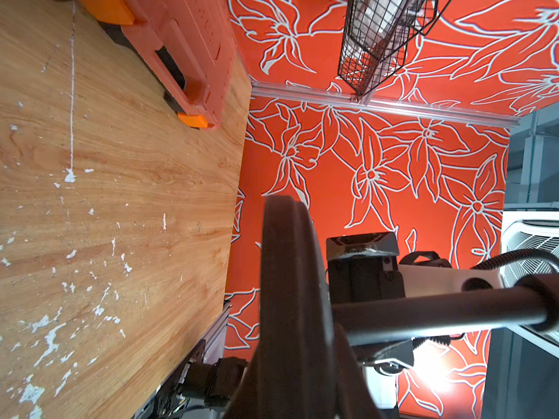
is the point at 31,104 closer than 20 inches to the camera
Format: JSON
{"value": true}

Let me know the depth of the point at 91,227. [inches] Format: JSON
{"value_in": 11.4}

Could you check which is nearer to the camera, the point at 351,47 or the point at 207,289? Format: JSON
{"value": "point at 351,47"}

Determine whether the point at 314,164 or the point at 271,22 is closer to the camera. Format: JSON
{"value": "point at 271,22"}

How far would I have to move to get from the point at 314,164 to the point at 271,22 in a straight line, in inches? Format: JSON
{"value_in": 16.7}

What is the depth value of the point at 541,321, in inches? Format: JSON
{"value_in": 4.8}

